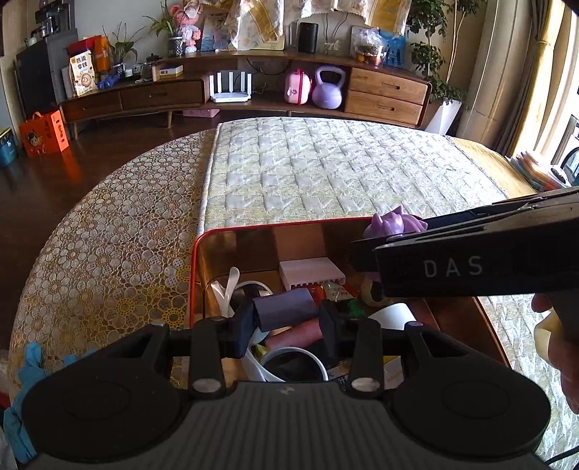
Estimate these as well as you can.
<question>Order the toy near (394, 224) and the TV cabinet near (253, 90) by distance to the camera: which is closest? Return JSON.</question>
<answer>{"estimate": "toy"}</answer>
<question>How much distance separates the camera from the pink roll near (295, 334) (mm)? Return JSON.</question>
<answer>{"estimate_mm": 164}</answer>
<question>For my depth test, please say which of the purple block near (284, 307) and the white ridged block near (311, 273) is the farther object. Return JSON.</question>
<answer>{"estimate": "white ridged block"}</answer>
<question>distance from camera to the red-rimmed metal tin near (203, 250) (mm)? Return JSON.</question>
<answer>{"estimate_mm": 176}</answer>
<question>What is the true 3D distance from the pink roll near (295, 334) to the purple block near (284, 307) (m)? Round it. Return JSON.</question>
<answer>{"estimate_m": 0.03}</answer>
